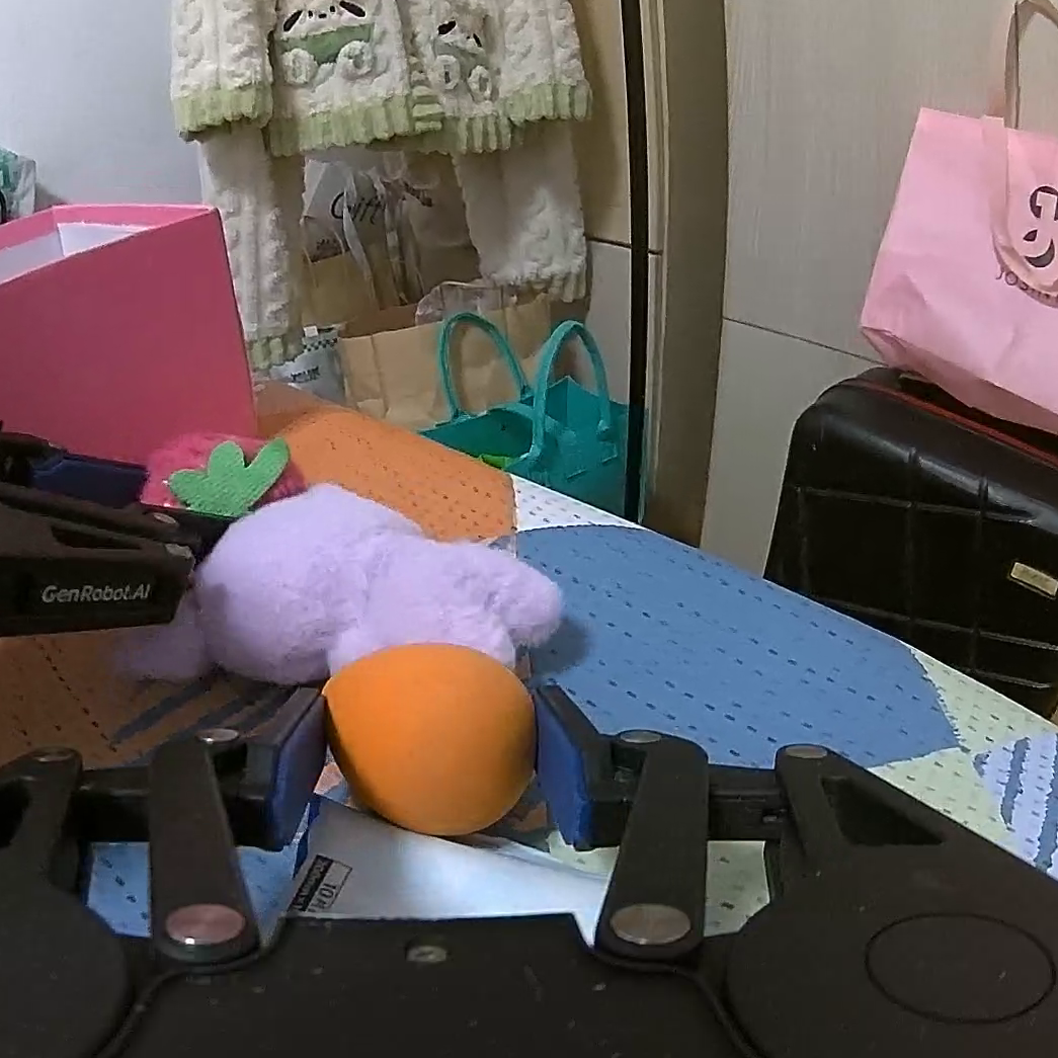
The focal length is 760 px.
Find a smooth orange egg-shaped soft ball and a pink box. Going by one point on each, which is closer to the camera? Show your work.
Smooth orange egg-shaped soft ball: pixel (428, 723), depth ~ 12.8 cm
Pink box: pixel (91, 326), depth ~ 25.2 cm
Comparison: 12.8 < 25.2
Answer: smooth orange egg-shaped soft ball
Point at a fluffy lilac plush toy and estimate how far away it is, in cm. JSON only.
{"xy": [316, 582], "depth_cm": 19.4}
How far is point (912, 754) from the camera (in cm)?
16.3
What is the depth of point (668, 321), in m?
1.067
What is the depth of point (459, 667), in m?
0.135
